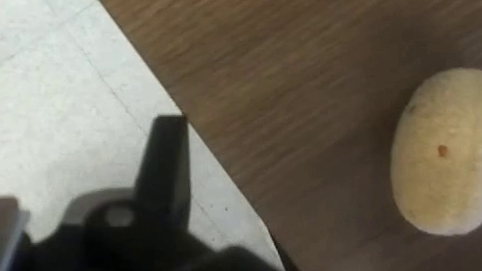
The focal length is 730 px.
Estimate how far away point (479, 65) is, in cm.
25.0
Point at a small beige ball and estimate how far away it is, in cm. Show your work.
Position in the image: (454, 150)
Opposite edges: (437, 234), (470, 69)
Apparent size = √((470 − 437)² + (234 − 69)²) = 168 px
Actual size ≈ 5.2 cm
Distance from the camera = focal length × actual size ÷ apparent size = 730 × 5.2 ÷ 168 = 22.6 cm
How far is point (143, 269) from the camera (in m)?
0.10
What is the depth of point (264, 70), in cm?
24.9
